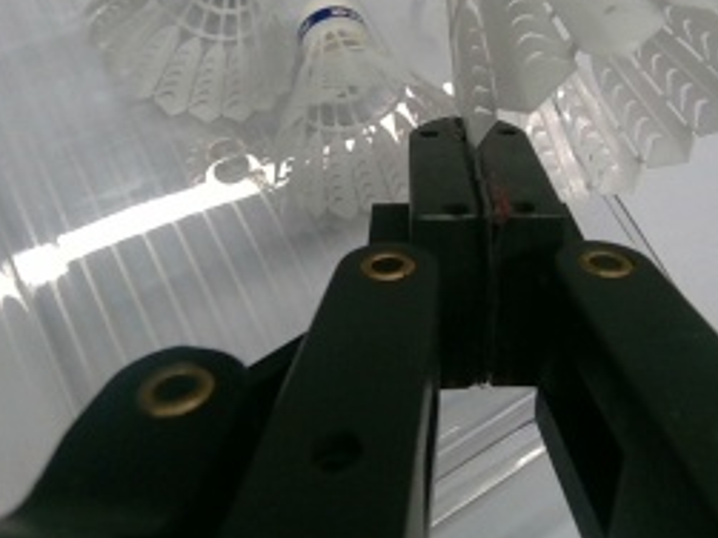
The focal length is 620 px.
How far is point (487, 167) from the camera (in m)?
0.102
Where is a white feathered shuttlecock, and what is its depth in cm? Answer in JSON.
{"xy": [359, 104], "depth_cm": 23.0}
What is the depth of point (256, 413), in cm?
6.4
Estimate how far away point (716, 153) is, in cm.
27.2
